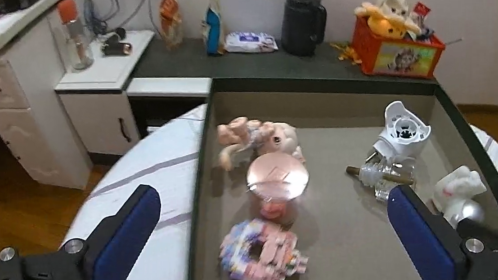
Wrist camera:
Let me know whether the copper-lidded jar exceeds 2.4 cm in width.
yes
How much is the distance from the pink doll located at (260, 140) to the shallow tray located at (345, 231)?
11.0 cm
